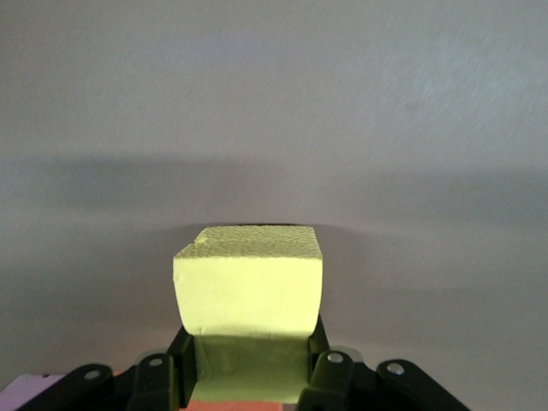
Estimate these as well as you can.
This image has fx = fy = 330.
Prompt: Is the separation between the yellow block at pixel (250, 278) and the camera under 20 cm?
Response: Yes

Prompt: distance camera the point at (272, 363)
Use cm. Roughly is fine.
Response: 12 cm

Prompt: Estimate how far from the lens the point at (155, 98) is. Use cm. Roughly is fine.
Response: 18 cm

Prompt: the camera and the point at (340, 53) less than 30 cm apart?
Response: Yes

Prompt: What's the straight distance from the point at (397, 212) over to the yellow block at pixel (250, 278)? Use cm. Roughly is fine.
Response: 11 cm

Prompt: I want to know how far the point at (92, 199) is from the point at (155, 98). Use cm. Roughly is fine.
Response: 7 cm

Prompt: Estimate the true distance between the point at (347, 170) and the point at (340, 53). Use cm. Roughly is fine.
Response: 6 cm

